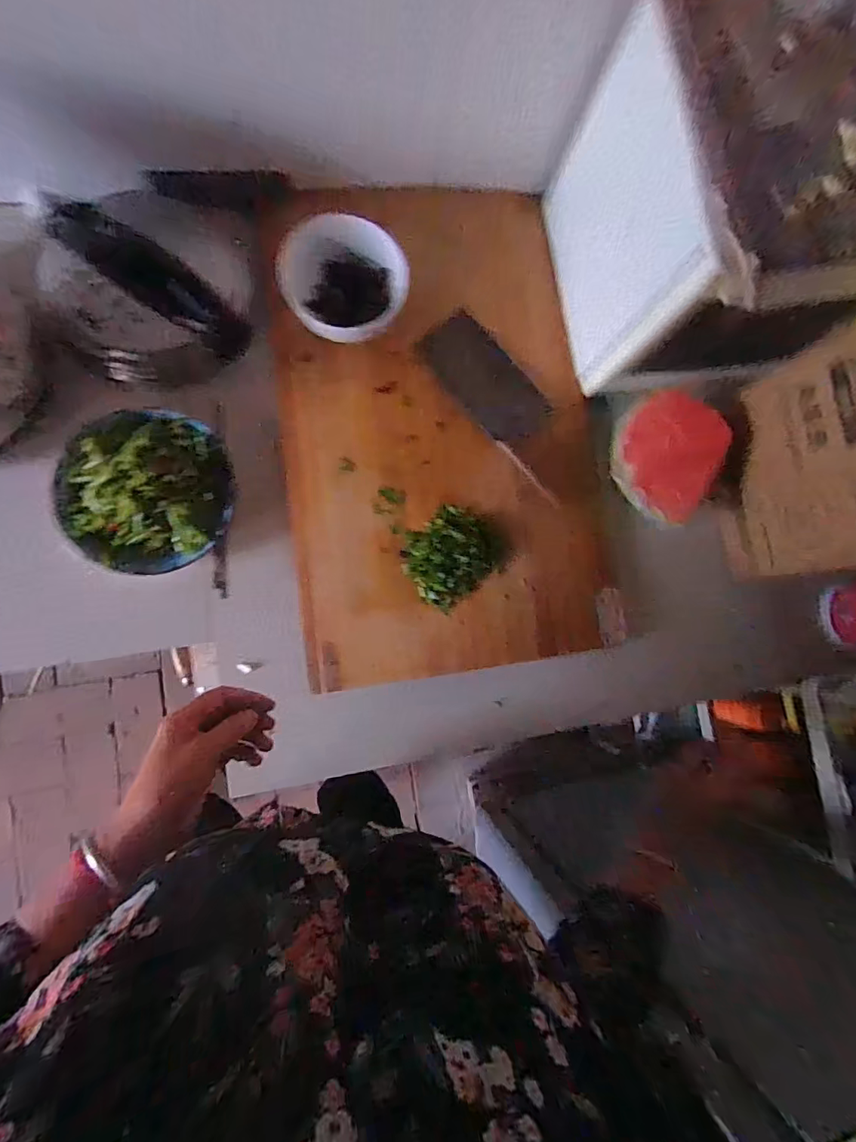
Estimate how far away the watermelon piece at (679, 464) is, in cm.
64.3
